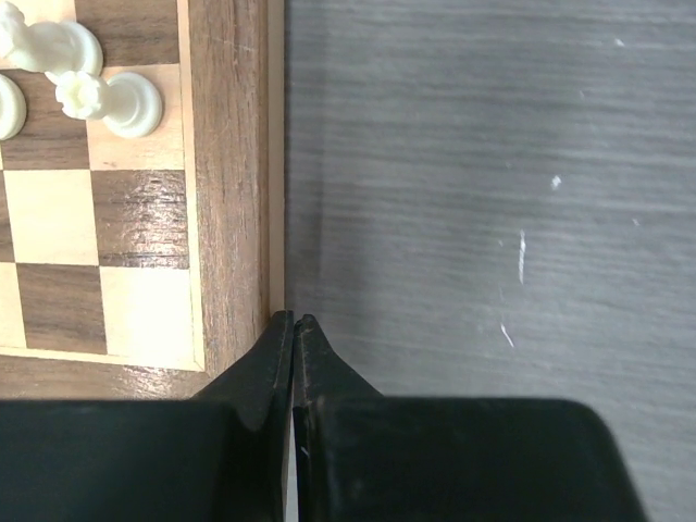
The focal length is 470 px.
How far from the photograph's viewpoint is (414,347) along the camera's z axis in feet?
0.54

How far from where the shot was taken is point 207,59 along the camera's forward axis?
126 millimetres

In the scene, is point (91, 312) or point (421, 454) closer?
point (421, 454)

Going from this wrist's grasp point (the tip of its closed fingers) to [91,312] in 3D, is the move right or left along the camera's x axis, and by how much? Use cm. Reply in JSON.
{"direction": "left", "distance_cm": 6.4}

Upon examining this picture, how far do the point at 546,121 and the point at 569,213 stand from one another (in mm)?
29

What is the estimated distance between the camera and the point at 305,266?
16.2cm

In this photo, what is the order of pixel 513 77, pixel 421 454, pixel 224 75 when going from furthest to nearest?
1. pixel 513 77
2. pixel 224 75
3. pixel 421 454

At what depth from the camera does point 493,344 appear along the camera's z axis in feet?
0.53

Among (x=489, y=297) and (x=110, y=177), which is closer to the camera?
(x=110, y=177)

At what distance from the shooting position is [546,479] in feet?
0.10

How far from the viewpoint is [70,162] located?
138 millimetres

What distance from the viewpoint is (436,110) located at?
0.15 metres

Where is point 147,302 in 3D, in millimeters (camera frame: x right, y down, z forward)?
(-63, 13, 141)

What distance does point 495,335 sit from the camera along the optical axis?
162 mm

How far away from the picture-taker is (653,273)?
155mm

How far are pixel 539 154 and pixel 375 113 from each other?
0.170 ft

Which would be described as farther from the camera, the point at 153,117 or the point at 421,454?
the point at 153,117

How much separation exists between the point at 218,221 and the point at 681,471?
0.17m

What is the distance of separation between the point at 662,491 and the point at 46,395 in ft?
0.69

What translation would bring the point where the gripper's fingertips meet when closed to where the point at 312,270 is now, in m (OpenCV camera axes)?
(0.006, -0.017, 0.014)

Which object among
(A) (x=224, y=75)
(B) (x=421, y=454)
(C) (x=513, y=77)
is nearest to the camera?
(B) (x=421, y=454)

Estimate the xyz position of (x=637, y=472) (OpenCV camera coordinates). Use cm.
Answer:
(9.7, 7.1, 16.7)

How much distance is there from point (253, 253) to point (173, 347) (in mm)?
41

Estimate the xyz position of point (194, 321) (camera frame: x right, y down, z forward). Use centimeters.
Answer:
(-4.7, 1.8, 13.9)

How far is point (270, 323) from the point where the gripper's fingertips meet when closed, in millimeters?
18

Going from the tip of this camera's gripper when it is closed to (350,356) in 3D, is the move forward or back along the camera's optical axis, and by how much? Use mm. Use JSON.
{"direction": "forward", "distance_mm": 19}

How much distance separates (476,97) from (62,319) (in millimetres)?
150
